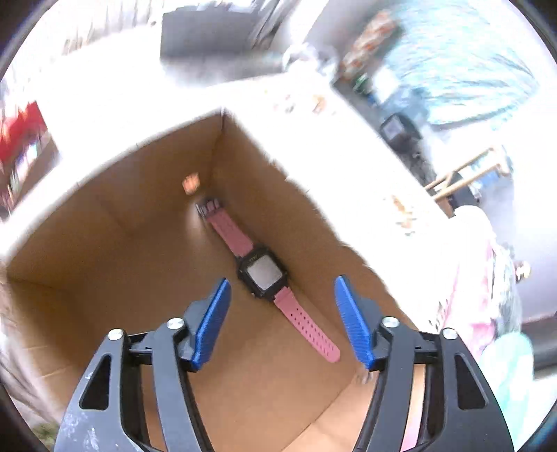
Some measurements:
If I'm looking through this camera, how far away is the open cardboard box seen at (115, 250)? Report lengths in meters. approximately 0.166m
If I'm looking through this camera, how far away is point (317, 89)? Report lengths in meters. approximately 0.415m
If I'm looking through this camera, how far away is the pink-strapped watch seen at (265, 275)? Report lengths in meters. approximately 0.203m
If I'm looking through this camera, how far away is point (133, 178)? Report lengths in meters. approximately 0.131m
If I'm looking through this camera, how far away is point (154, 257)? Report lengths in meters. approximately 0.182m
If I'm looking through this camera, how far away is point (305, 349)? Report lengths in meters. approximately 0.201m
